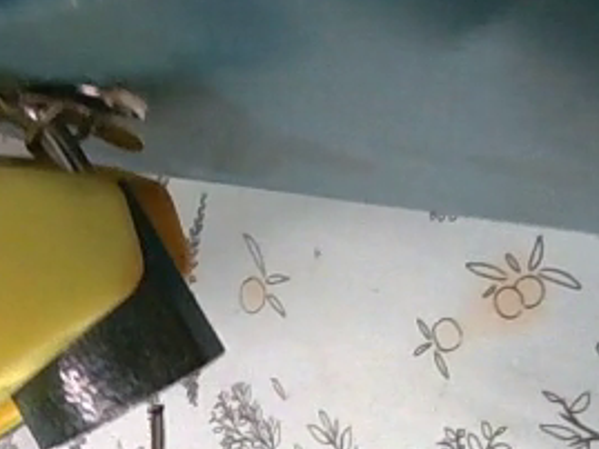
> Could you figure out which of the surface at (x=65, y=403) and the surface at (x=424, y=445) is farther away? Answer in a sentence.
The surface at (x=424, y=445), it's more distant.
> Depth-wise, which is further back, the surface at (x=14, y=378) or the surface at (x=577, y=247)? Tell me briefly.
Looks like the surface at (x=577, y=247).
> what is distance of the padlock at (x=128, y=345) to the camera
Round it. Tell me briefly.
Roughly 11 centimeters.
